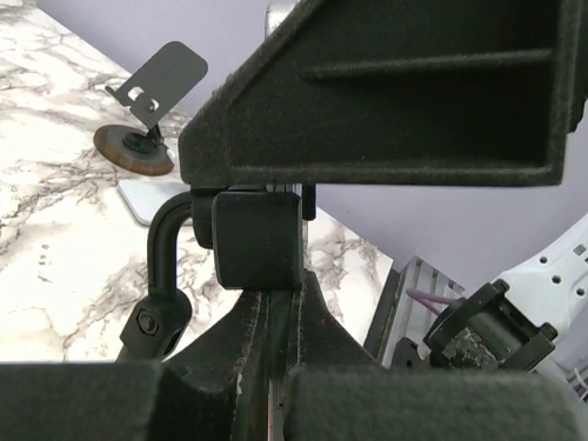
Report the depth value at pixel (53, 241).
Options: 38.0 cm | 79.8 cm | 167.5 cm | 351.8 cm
38.0 cm
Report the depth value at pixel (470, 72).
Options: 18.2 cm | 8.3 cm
8.3 cm
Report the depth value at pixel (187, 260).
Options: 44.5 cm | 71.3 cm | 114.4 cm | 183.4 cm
44.5 cm
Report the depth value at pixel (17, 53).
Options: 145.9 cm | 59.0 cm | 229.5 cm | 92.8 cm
59.0 cm
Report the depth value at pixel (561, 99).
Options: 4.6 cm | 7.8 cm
7.8 cm
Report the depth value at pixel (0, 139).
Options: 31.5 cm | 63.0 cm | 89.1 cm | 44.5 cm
44.5 cm
